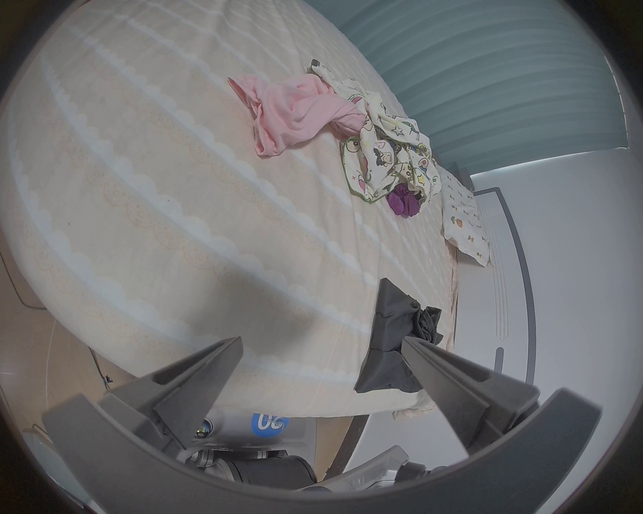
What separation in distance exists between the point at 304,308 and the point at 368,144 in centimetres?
27.7

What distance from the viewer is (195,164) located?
125mm

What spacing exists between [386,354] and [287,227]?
241 millimetres

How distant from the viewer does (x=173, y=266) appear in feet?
0.354

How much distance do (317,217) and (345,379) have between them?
0.749 feet

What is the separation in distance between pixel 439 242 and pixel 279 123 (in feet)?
2.593

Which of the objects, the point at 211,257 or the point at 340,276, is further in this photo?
the point at 340,276

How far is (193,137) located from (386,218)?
0.347m

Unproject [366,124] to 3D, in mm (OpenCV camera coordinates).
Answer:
(78, -225, 246)

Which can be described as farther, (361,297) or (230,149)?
(361,297)

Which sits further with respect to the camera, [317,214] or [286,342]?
[317,214]

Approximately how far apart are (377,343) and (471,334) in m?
0.831

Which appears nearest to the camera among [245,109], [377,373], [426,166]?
[245,109]

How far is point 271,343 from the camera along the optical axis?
0.156 metres

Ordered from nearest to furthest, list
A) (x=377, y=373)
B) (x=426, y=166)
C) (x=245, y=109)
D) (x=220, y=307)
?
(x=220, y=307), (x=245, y=109), (x=377, y=373), (x=426, y=166)

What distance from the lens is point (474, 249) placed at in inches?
30.03

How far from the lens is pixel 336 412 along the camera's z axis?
0.666 ft

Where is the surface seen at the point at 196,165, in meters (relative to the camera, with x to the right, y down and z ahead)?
(-0.113, -0.084, 0.126)

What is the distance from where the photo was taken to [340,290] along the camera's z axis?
231mm

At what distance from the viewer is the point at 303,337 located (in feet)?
0.594

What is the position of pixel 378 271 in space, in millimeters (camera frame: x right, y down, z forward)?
(102, 26, 300)

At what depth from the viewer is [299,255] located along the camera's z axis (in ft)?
0.632

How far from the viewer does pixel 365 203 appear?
0.298 meters
